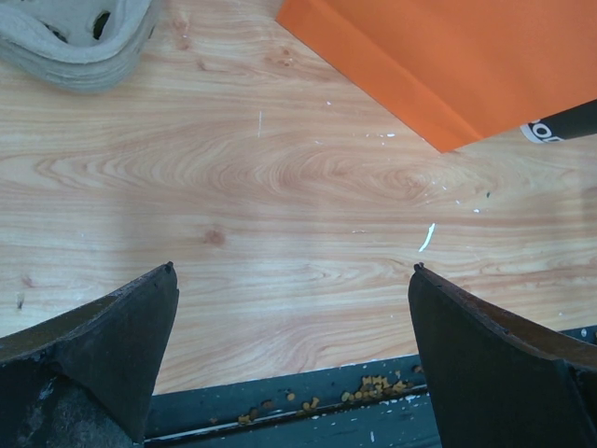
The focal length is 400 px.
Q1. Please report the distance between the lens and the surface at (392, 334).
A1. Around 14.7in.

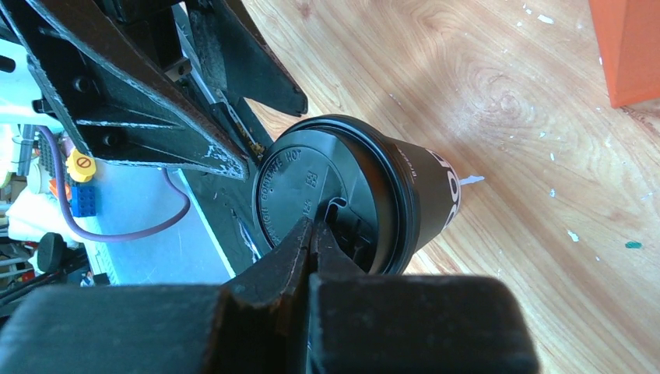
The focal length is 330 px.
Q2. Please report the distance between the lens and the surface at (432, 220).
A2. Around 6.4in.

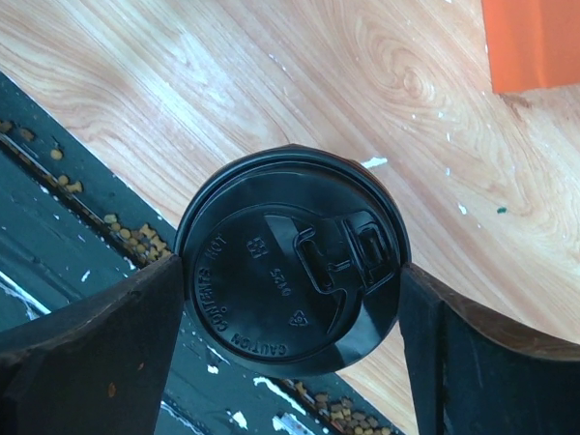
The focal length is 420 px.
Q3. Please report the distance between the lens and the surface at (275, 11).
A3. Around 9.3in.

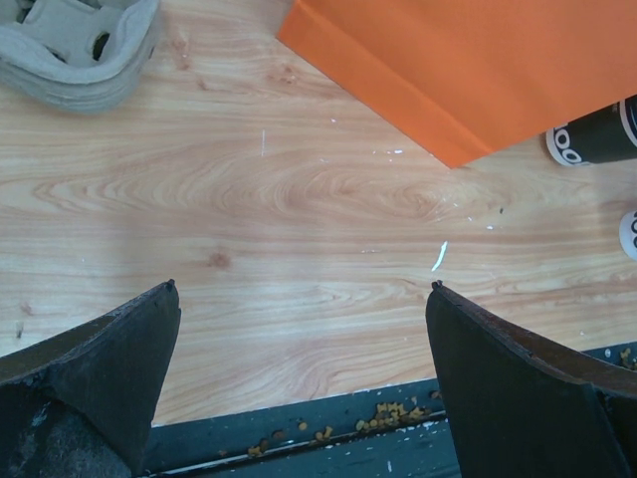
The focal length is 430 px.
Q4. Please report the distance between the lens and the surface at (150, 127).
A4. Around 12.7in.

